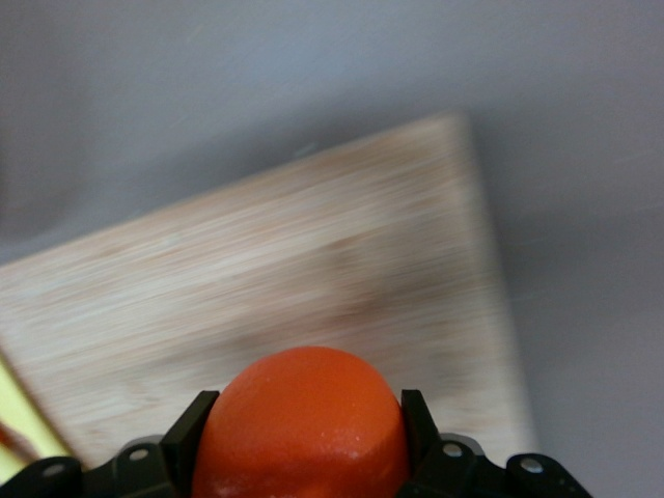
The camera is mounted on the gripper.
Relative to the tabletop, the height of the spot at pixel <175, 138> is 0.0 centimetres.
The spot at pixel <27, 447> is 1.6 centimetres above the tabletop.
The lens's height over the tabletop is 17.4 centimetres.
